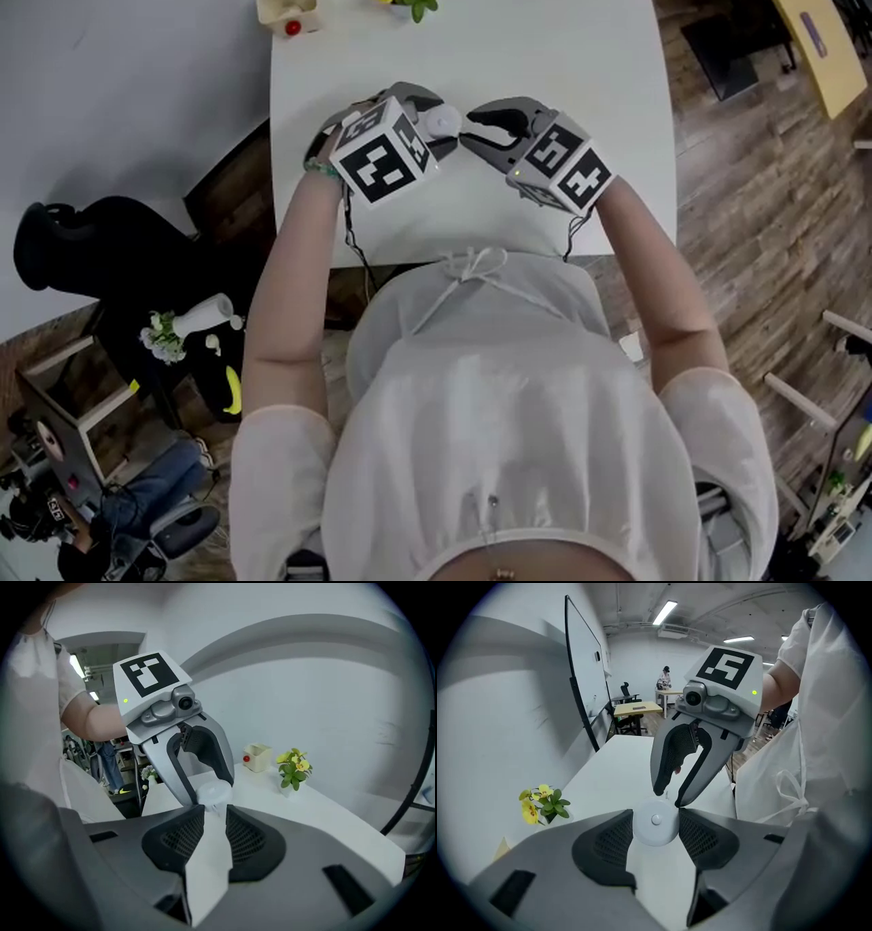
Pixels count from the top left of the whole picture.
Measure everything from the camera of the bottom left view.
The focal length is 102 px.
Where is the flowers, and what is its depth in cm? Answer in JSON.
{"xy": [294, 767], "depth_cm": 25.7}
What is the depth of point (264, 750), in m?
0.447
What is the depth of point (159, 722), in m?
0.119
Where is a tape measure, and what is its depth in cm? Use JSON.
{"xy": [215, 792], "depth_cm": 12.7}
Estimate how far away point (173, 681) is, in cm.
11.2
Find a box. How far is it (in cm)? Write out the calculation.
Location: (256, 756)
Endpoints: (242, 758), (271, 758)
Size in the image = 271 − 242 = 29 px
Actual size ≈ 13.5 cm
Depth = focal length × actual size ÷ size in the image = 102 × 13.5 ÷ 29 = 47.5 cm
